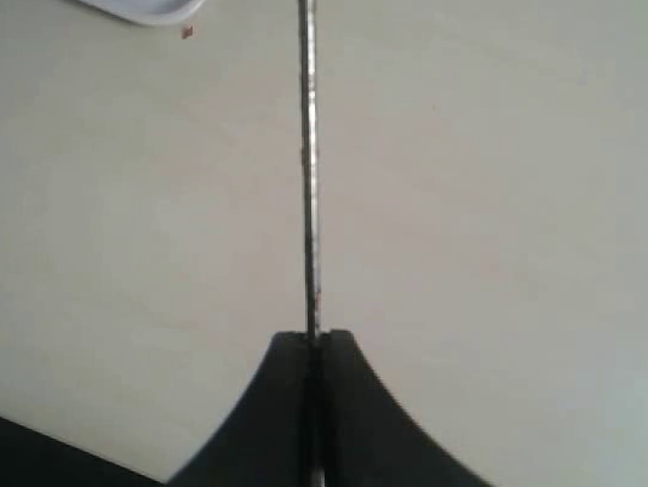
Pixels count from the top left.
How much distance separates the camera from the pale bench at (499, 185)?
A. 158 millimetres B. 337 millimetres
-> B. 337 millimetres
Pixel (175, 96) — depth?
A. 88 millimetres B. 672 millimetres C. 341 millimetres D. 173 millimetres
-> C. 341 millimetres
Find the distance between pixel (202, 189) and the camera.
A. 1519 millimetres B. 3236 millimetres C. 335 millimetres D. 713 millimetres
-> C. 335 millimetres
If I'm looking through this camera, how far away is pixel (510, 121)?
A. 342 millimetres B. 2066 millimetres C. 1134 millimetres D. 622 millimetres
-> A. 342 millimetres
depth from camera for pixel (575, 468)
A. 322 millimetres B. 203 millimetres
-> A. 322 millimetres
